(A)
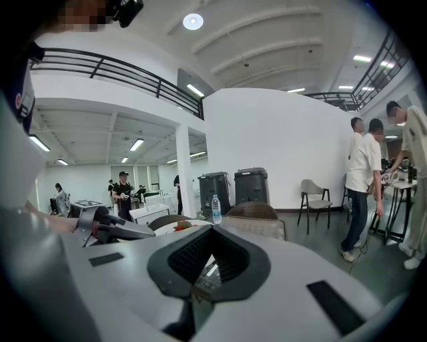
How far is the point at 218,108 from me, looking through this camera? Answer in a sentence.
The camera is separated from the point at 218,108 by 2.67 m.

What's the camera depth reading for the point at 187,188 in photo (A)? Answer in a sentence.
Seen from the camera, the point at 187,188 in photo (A) lies at a depth of 2.20 m.

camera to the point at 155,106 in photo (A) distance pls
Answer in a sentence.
The point at 155,106 in photo (A) has a depth from the camera of 1.64 m.

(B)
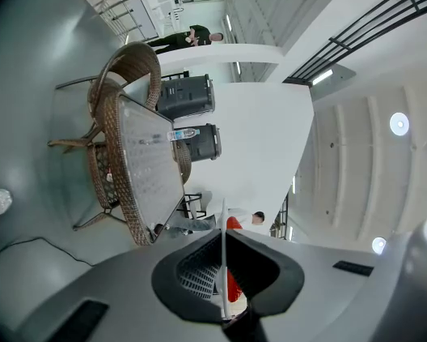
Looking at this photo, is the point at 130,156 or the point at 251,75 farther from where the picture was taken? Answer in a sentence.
Checking the point at 130,156 against the point at 251,75, the farther from the camera turns out to be the point at 251,75.

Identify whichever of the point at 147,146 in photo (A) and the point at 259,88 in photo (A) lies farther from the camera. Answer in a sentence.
Between the point at 147,146 in photo (A) and the point at 259,88 in photo (A), the object deeper in the scene is the point at 147,146 in photo (A).

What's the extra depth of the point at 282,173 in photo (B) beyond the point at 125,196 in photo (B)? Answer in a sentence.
Depth-wise, the point at 282,173 in photo (B) exceeds the point at 125,196 in photo (B) by 2.38 m.

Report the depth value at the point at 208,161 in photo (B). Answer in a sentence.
The distance from the camera to the point at 208,161 in photo (B) is 2.73 m.

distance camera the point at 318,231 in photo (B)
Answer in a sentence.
From where the picture was taken, the point at 318,231 in photo (B) is about 4.74 m away.

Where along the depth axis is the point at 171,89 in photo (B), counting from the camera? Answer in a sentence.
Looking through the camera, the point at 171,89 in photo (B) is about 1.64 m away.

